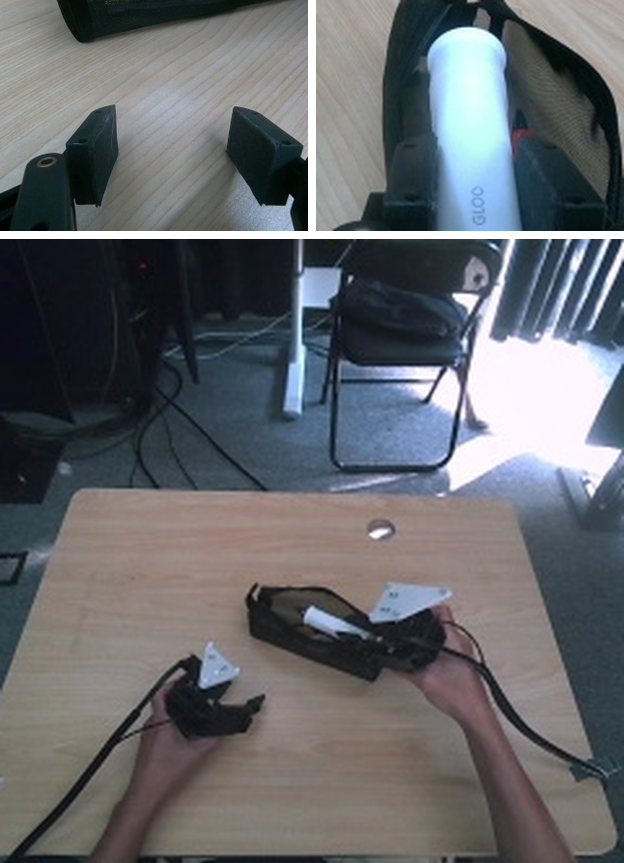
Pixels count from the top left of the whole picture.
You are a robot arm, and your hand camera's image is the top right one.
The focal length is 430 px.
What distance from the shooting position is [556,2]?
1.169 ft

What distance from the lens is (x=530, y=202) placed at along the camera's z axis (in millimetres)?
89

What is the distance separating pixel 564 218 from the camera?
0.07 meters

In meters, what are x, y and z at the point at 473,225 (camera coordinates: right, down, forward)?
(0.001, 0.024, 0.090)

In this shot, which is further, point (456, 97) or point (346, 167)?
point (346, 167)

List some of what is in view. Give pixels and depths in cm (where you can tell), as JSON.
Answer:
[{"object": "glue stick", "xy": [470, 161], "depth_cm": 10.4}, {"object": "black pouch", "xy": [566, 114]}]

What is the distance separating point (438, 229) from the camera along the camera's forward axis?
8.9cm

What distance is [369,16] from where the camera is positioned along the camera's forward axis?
1.005 ft

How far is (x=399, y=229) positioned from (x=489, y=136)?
0.152 ft

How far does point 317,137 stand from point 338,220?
53 mm

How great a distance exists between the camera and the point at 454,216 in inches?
3.59

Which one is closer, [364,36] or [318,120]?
[318,120]

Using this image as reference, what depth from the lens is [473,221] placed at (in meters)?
0.09

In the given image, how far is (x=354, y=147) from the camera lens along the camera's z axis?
0.23 m

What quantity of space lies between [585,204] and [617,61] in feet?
0.87

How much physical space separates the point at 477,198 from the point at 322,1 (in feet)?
0.85

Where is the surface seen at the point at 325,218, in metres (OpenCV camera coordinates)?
(-0.072, 0.051, 0.202)

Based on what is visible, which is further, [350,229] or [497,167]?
[497,167]
